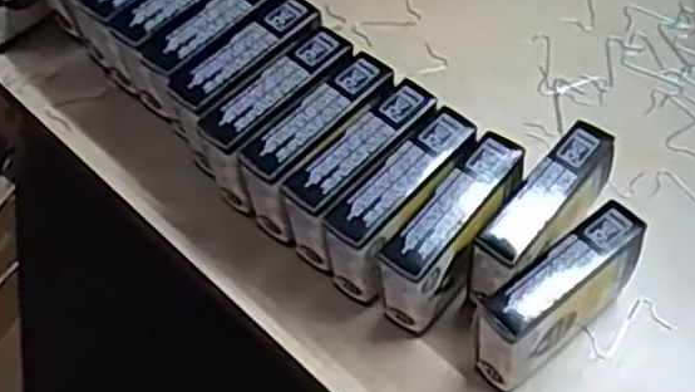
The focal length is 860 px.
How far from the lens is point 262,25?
1.227 feet

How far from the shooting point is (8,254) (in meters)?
0.482

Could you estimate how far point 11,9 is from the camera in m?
0.430

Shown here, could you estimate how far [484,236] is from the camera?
32.3cm

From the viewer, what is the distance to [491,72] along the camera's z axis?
1.390 ft

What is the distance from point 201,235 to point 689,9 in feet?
0.904

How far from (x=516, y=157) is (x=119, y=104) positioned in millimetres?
198

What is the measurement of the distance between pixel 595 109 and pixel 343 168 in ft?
0.486

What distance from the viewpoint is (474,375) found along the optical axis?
34.6 centimetres

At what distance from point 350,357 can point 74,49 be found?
0.213 metres

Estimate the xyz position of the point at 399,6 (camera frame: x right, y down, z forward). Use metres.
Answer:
(0.029, -0.098, 0.451)

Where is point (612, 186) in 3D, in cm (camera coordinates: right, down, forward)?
(12.4, -0.4, 38.6)

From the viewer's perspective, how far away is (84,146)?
0.422 meters

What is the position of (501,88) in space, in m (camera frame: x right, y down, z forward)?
(0.077, -0.053, 0.418)

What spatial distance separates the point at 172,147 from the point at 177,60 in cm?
5.3

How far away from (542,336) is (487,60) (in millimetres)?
167

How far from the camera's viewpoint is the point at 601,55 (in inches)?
16.83

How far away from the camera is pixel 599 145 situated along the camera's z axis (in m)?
0.336
